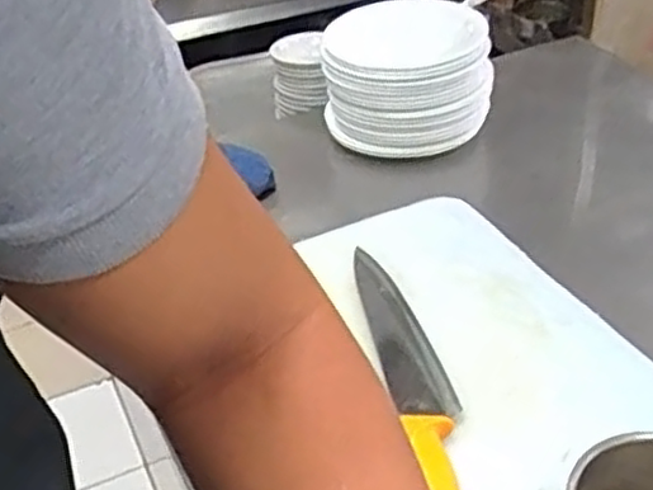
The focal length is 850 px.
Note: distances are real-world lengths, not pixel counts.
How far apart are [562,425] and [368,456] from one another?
1.031 feet

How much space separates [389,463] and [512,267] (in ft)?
1.607

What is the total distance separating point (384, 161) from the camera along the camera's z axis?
101.9 cm

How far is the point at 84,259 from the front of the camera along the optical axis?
27.6 cm

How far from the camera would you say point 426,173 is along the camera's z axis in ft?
3.312

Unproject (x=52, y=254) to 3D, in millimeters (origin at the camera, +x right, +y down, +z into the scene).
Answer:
(-85, 4, 271)

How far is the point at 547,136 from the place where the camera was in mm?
1166

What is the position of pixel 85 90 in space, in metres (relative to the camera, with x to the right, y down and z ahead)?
(-0.066, -0.042, 0.246)

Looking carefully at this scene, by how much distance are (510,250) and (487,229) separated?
0.123 ft

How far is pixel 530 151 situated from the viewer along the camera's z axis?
1.151 meters

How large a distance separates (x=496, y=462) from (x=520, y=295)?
20.8 centimetres

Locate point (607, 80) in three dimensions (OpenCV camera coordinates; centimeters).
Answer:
(39.0, -22.3, 117.5)

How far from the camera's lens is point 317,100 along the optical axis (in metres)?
1.166

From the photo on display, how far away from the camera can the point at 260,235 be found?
0.351 metres

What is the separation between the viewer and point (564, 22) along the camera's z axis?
6.633ft

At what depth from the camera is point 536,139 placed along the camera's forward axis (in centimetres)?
116.8
